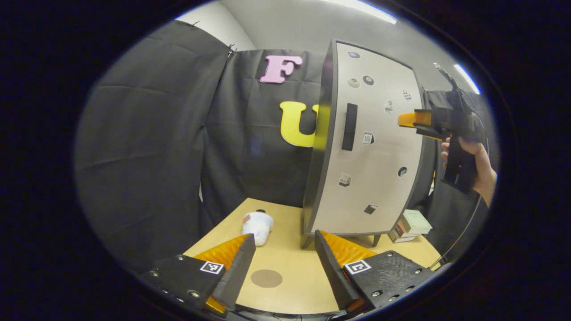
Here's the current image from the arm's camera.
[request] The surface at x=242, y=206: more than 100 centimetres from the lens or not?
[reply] Nope.
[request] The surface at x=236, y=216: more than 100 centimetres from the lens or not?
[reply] Nope.
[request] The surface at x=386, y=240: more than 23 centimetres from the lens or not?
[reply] Yep.
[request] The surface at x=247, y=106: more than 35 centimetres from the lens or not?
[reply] Yep.
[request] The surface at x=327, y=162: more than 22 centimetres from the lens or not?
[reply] Yep.
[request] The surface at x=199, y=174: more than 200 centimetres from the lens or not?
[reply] Nope.
